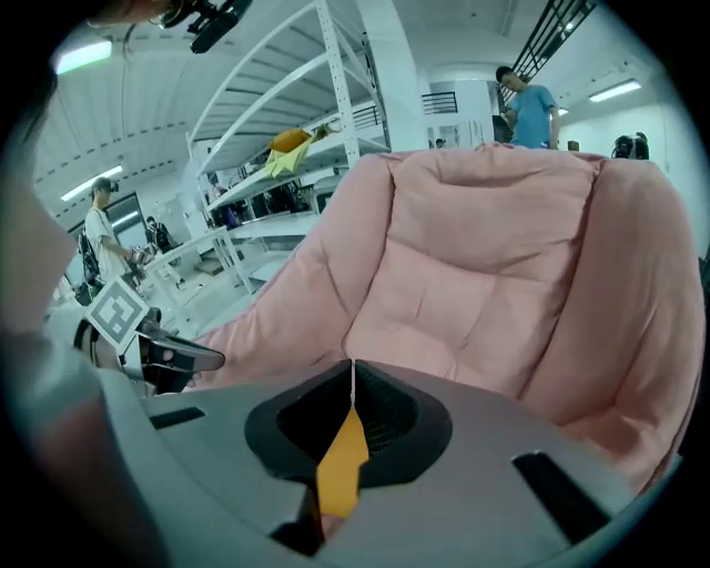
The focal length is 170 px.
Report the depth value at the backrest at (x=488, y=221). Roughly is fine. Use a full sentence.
The camera's distance to the backrest at (x=488, y=221) comes out to 196 mm.

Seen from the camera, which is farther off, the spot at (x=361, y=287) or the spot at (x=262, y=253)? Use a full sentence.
Comparing how far the spot at (x=361, y=287) and the spot at (x=262, y=253) are from the camera, the farther is the spot at (x=262, y=253).

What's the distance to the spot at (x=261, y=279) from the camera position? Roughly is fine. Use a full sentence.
Seen from the camera, the spot at (x=261, y=279) lies at a depth of 1516 mm.

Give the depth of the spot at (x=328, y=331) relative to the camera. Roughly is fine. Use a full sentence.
As far as I can tell, the spot at (x=328, y=331) is 361 mm from the camera.

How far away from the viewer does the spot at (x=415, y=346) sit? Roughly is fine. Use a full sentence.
The spot at (x=415, y=346) appears at a camera distance of 294 mm.

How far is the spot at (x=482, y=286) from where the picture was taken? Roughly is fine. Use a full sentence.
The estimated depth of the spot at (x=482, y=286) from the camera is 229 mm.

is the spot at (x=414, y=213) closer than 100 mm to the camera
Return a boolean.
false

